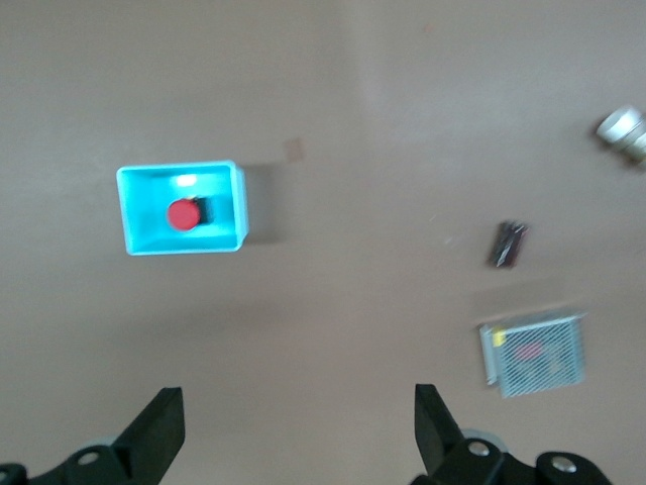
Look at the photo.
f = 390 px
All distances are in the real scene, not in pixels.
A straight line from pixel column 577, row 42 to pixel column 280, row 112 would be three hundred ninety-four millimetres long.
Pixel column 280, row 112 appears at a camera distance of five hundred twenty-four millimetres.
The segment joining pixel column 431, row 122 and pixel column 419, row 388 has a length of four hundred forty-eight millimetres.
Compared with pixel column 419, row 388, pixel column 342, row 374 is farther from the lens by four hundred forty-three millimetres.
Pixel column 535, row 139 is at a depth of five hundred twenty millimetres.
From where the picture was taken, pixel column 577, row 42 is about four hundred ninety-seven millimetres away.
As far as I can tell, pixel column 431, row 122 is five hundred twenty millimetres from the camera.
